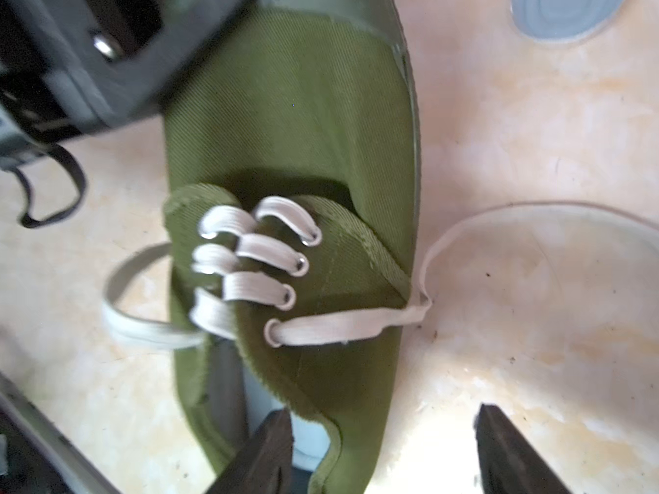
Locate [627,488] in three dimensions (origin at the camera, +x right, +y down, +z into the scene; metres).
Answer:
(0.140, 0.107, 0.135)

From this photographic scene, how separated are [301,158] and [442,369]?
13.5cm

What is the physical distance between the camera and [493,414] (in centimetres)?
8.2

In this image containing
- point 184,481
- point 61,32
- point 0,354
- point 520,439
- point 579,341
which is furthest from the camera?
point 0,354

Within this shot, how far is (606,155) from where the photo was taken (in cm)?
16.3

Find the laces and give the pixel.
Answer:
(257, 255)

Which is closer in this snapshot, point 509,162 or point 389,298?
point 389,298

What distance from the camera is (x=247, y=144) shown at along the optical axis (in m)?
0.143

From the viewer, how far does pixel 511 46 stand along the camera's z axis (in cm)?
20.0

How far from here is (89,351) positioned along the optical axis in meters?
0.344

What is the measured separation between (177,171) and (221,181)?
0.017m

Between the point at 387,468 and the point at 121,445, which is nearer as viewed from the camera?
the point at 387,468

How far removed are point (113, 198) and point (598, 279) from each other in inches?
16.67

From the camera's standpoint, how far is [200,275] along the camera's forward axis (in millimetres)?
139

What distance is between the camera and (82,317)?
360 millimetres

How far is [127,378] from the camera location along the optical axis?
0.313 meters

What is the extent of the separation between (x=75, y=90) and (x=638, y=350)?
257 mm

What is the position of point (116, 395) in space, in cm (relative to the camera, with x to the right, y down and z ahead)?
(-18.0, 12.0, 31.6)
